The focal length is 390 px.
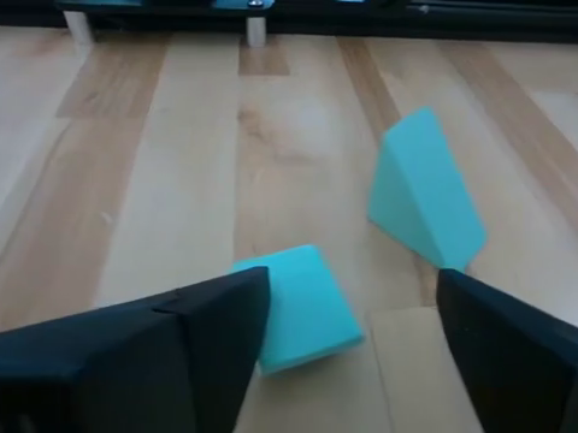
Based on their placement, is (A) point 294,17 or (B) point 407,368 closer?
(B) point 407,368

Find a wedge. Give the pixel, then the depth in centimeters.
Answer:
(424,191), 13.7 centimeters

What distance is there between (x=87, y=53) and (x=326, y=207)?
172 mm

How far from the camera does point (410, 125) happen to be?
0.137 meters

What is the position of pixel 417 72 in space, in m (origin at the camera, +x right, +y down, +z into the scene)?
(0.077, -0.086, 0.230)

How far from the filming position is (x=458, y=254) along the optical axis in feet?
0.455

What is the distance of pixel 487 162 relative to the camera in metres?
0.178

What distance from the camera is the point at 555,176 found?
0.174 metres

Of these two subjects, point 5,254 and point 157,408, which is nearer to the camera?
point 157,408

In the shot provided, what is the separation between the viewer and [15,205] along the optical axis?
0.502 ft

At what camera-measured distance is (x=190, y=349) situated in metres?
0.063

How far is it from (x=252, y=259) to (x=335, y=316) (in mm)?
34

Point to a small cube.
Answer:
(300, 306)

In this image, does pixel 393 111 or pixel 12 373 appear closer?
pixel 12 373

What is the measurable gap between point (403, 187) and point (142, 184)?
103 mm

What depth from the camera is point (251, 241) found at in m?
0.144

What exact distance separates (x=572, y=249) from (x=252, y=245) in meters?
0.125

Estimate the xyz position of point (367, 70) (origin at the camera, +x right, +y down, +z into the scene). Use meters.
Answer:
(0.047, -0.086, 0.228)

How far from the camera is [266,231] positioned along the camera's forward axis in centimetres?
14.8
